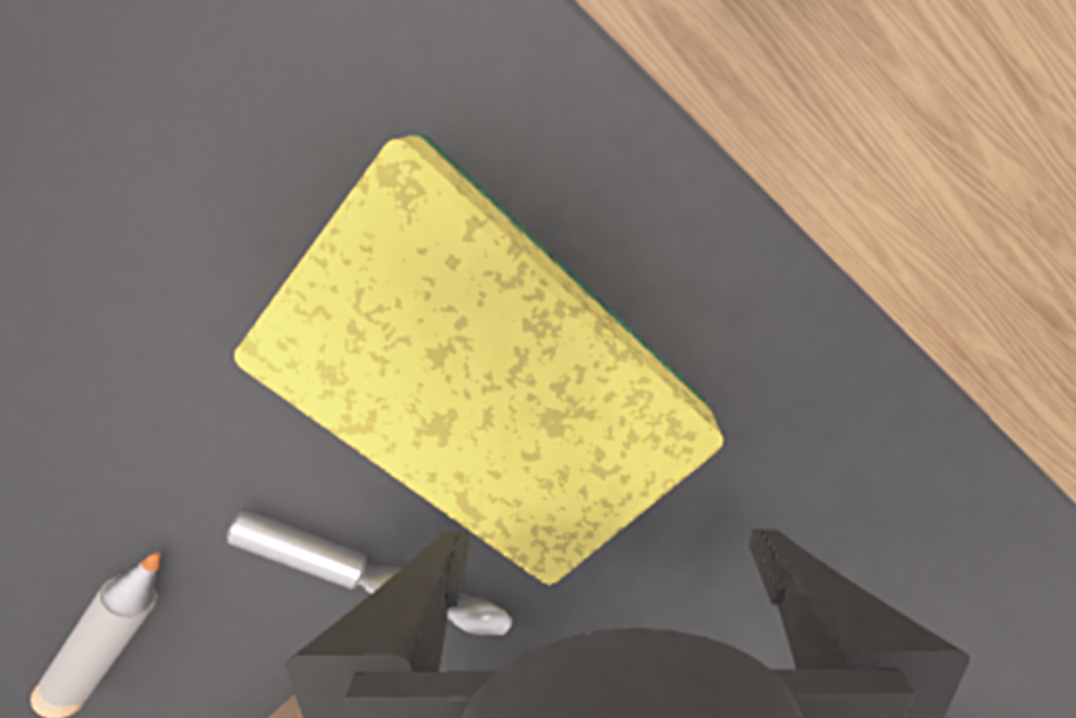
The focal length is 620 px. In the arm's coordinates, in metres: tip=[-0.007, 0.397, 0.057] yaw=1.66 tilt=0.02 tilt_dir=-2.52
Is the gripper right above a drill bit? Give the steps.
Drill bit: at (346, 567)
Where the gripper would land: (608, 521)
Gap right in the picture: about -0.080 m
Gap up in the picture: about -0.028 m
Picture right, in the arm's axes = (cos(yaw), sin(yaw)) = (cos(1.66), sin(1.66)) = (-0.089, 0.996)
Picture up, in the arm's axes = (-sin(yaw), cos(yaw)) = (-0.996, -0.089)
Move = gap right * picture right + gap up * picture up = -0.080 * (-0.089, 0.996) + (-0.028) * (-0.996, -0.089) = (0.035, -0.077) m
New position = tip + move = (-0.007, 0.397) + (0.035, -0.077) = (0.028, 0.320) m
Length of the move = sqrt(0.035^2 + (-0.077)^2) = 0.085 m
Lined up (within 0.02 m)? 0.085 >= 0.02, so no
